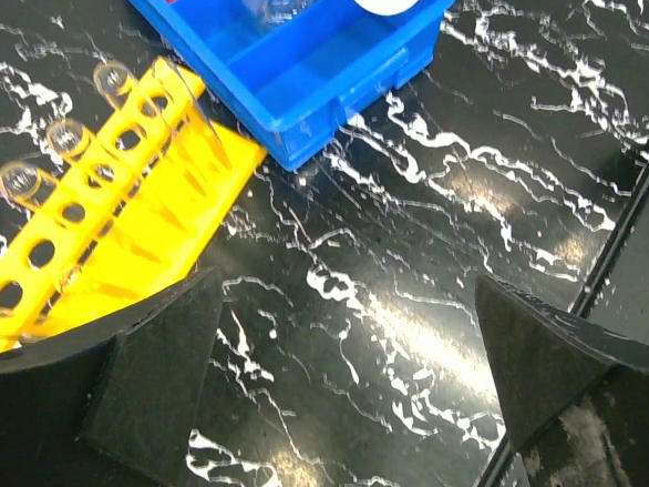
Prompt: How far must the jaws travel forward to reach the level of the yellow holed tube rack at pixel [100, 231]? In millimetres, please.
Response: Along where the gripper points, the separation between its tips and the yellow holed tube rack at pixel [100, 231] is 110 mm.

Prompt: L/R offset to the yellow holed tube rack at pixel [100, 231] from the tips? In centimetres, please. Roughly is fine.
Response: The lateral move that lines the hand up with the yellow holed tube rack at pixel [100, 231] is 18 cm left.

